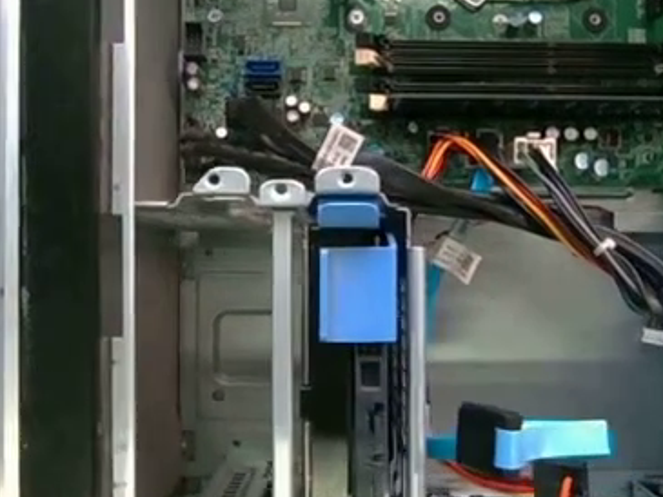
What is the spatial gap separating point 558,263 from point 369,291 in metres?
0.187

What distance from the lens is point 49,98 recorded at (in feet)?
0.600

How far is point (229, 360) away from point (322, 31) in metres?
0.163

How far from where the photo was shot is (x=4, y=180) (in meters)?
0.360

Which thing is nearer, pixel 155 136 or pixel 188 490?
pixel 155 136

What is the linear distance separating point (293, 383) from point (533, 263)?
0.192m

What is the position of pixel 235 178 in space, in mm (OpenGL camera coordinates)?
(-26, 19, -197)

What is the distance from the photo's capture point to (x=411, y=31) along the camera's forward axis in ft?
1.118

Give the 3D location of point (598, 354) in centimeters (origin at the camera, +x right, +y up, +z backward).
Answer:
(13.5, -5.3, -35.3)

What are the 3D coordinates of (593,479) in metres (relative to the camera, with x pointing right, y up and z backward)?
(0.130, -0.115, -0.346)

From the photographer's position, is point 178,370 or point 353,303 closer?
point 353,303

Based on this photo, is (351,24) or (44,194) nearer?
(44,194)

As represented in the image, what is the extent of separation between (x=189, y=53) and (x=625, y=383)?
0.870ft

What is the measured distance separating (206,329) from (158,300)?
0.048 metres

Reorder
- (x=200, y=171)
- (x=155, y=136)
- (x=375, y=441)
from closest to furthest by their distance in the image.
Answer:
(x=375, y=441) < (x=155, y=136) < (x=200, y=171)

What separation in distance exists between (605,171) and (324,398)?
199mm

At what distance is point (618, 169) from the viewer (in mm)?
338

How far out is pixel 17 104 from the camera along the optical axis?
18.4 cm

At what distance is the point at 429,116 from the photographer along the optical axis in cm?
33.6

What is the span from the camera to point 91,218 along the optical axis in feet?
0.598

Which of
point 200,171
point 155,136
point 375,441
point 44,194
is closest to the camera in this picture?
point 44,194

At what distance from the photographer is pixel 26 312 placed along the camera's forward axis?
0.182m

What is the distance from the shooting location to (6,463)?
355mm
